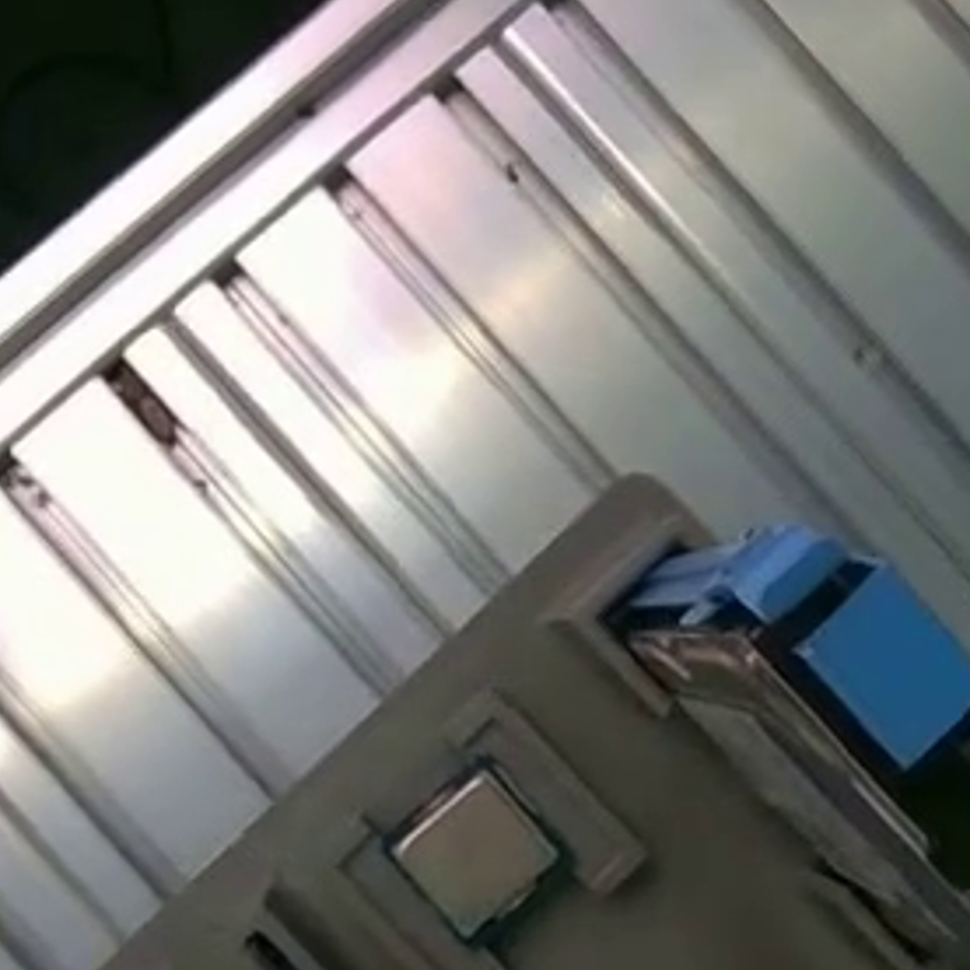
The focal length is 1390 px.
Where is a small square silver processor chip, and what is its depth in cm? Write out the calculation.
Pixel: (474, 852)
Opposite edges: (427, 899), (526, 809)
Span in the image = sqrt((526 - 427)**2 + (899 - 809)**2) = 134 px
True span ~ 3.4 cm
Depth = focal length * true span / span in the image = 1390 * 3.4 / 134 = 35.3 cm
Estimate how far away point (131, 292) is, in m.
0.376
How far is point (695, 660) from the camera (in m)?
0.269
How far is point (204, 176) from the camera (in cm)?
38.0
